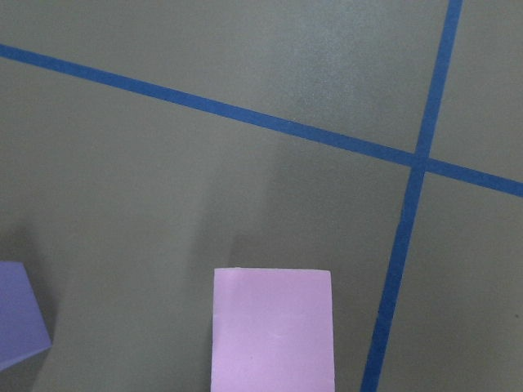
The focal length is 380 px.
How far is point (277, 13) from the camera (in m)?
0.290
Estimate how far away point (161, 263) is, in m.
0.257
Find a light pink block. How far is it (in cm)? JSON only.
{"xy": [273, 314], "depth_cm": 18.8}
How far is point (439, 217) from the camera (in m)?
0.259
